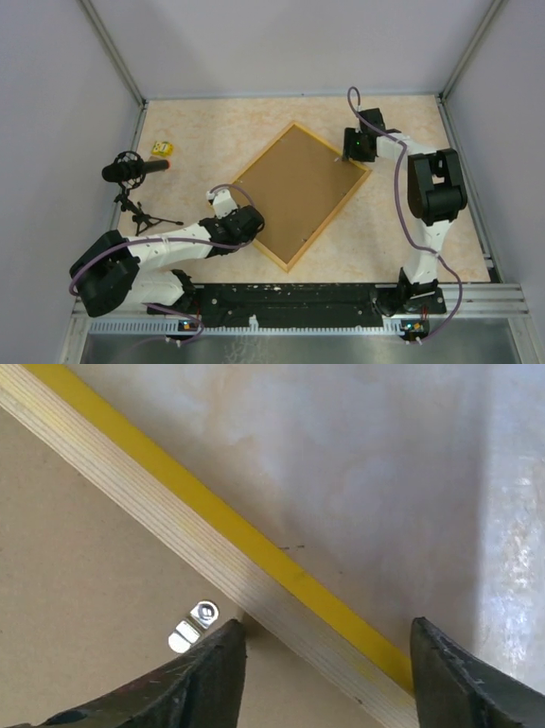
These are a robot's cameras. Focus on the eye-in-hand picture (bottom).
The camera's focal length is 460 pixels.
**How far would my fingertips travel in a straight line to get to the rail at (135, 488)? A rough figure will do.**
7 cm

